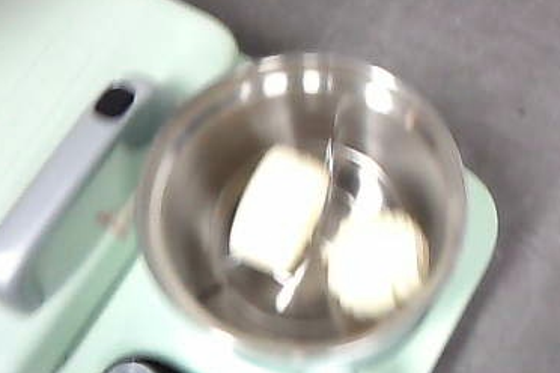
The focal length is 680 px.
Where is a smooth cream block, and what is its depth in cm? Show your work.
Location: (280, 212)
Endpoints: (251, 265), (306, 155)
Span in the image = sqrt((306 - 251)**2 + (265 - 155)**2) = 123 px
Actual span ~ 6.2 cm
Depth = focal length * actual span / span in the image = 680 * 6.2 / 123 = 34.3 cm
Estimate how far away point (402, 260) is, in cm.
32.7
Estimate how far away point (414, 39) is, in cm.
50.0
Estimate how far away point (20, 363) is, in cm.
35.2
